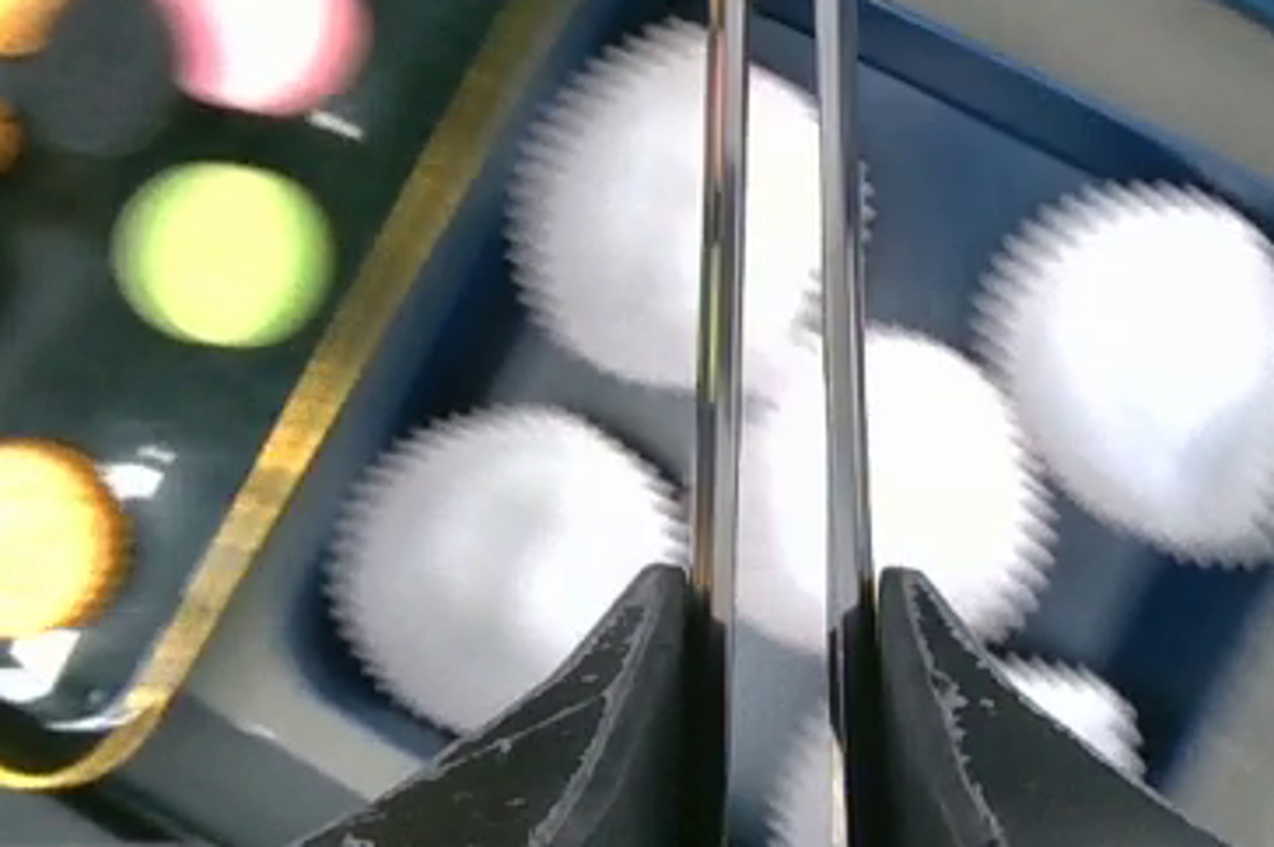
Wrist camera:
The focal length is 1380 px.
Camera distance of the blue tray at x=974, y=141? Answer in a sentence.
Measured from the camera, the blue tray at x=974, y=141 is 333 mm away.
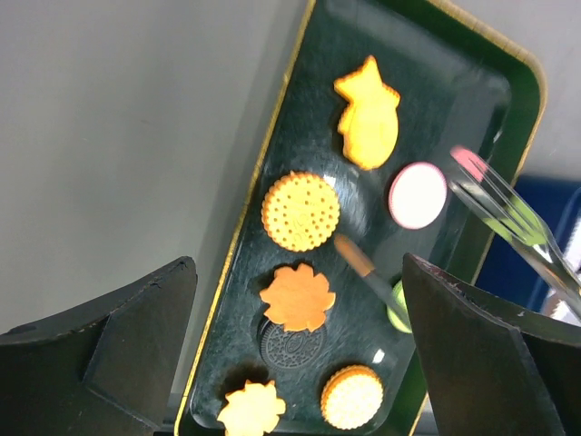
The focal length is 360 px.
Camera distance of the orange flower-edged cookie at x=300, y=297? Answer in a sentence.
Measured from the camera, the orange flower-edged cookie at x=300, y=297 is 218 mm away.
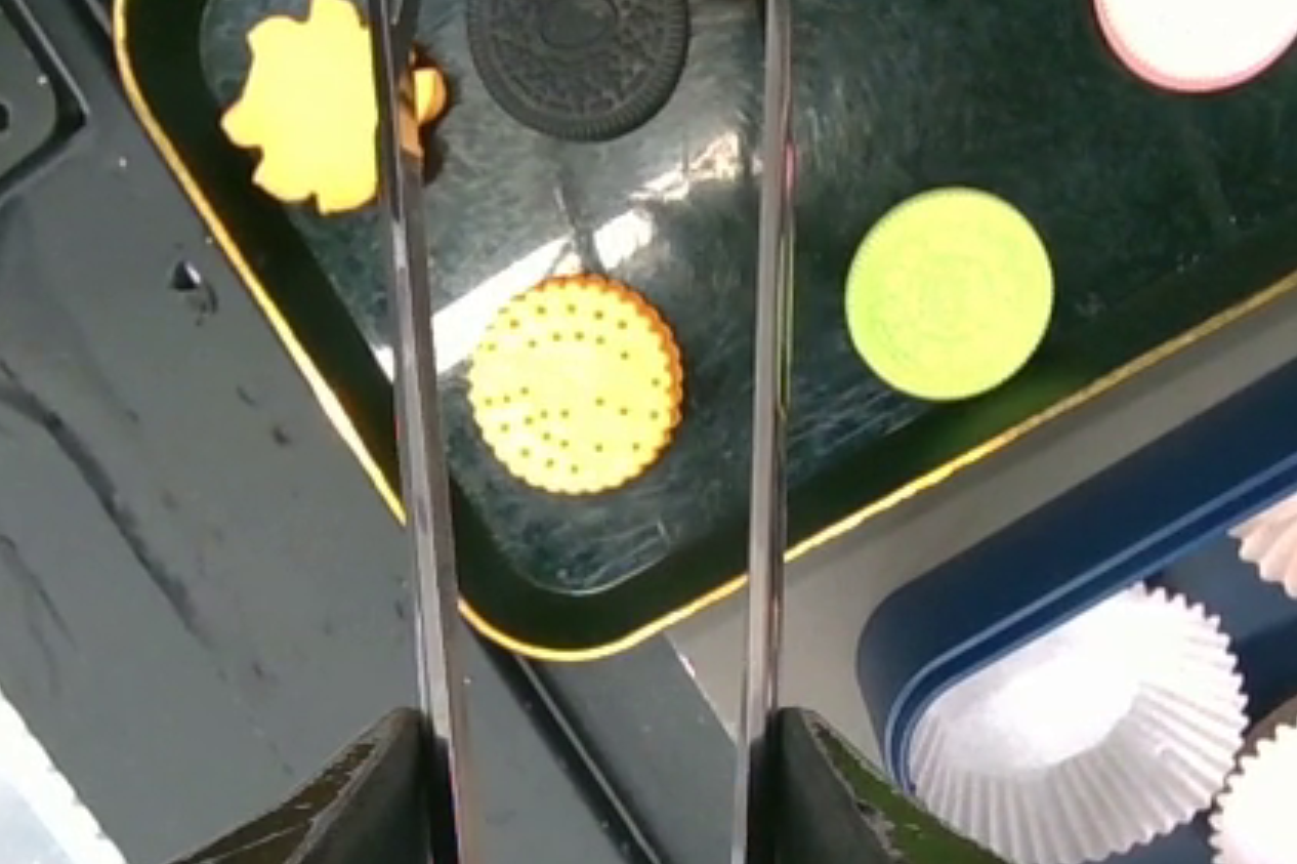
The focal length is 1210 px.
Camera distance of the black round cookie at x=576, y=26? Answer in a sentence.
Measured from the camera, the black round cookie at x=576, y=26 is 246 mm away.
